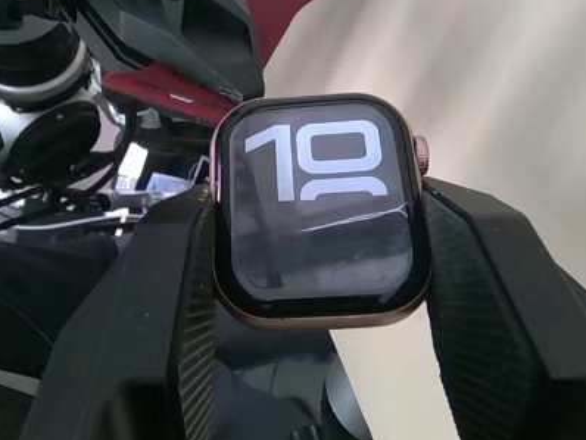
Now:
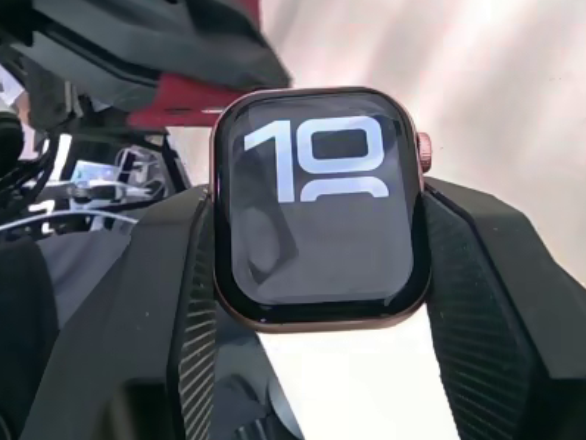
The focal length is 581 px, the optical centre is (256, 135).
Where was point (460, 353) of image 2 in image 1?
on the gripper
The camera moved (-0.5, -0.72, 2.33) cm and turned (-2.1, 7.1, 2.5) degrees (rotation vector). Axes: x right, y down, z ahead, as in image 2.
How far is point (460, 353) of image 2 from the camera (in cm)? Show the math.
Match in image 1: it moves with the camera, so can't triangulate
Depth by eye ≈ 7.8 cm
